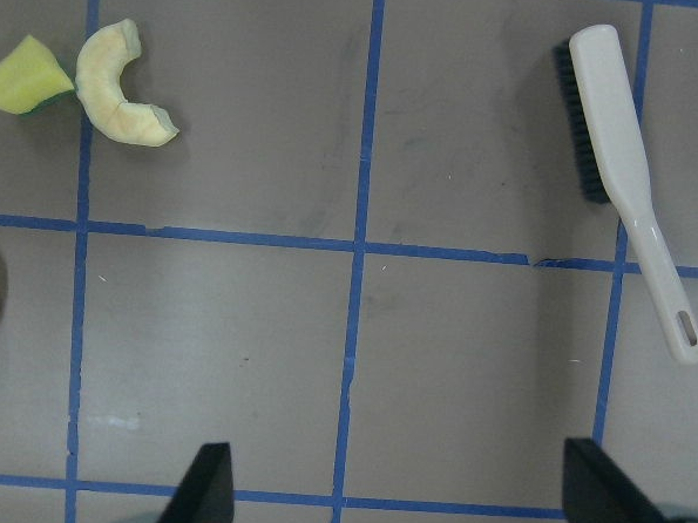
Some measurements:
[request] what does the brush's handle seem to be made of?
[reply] white plastic
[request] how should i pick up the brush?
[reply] grip it by the handle, clear of the bristles
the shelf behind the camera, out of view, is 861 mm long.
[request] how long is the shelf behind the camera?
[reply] 861 mm
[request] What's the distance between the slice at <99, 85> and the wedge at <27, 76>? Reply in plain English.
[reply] Taking depth into account, the slice at <99, 85> and the wedge at <27, 76> are 5.6 centimetres apart.
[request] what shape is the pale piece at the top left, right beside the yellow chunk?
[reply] a curved c shape
